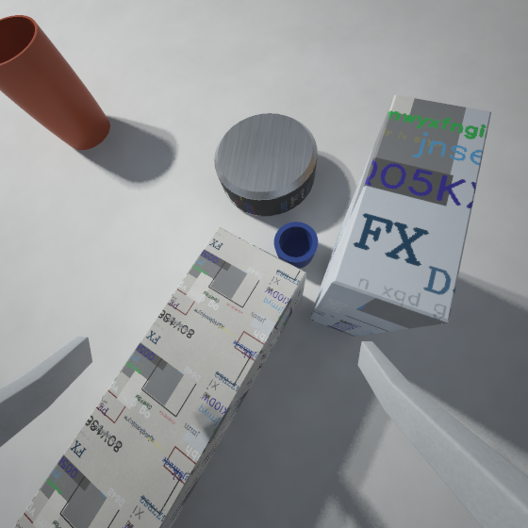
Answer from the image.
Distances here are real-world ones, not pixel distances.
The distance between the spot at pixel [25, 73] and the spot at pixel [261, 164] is 19.6cm.
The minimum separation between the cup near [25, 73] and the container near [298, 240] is 22.4cm.
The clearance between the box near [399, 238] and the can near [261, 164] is 4.0cm.
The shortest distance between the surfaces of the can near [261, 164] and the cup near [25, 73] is 14.3cm.
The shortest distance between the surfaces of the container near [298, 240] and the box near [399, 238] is 1.2cm.
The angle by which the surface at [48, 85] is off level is 89°.
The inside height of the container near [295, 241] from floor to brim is 1.8cm.
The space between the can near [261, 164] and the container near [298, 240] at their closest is 1.9cm.
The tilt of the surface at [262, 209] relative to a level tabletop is 90°.
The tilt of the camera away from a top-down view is 19°.
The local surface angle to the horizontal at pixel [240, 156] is 0°.
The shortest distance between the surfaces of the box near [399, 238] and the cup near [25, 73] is 26.2cm.
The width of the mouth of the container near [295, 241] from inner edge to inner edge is 2.5cm.
